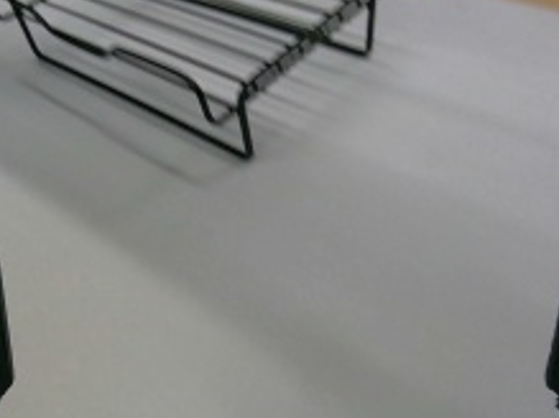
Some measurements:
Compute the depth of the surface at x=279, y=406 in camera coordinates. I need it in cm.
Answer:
19.3 centimeters.
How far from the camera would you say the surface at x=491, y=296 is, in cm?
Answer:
21.9 centimeters.
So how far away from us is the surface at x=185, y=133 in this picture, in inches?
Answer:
11.9 inches.
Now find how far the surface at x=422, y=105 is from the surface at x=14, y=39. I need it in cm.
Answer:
29.3 centimeters.
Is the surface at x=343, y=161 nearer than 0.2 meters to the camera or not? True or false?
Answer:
False.
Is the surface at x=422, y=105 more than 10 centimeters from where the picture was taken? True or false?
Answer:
True.
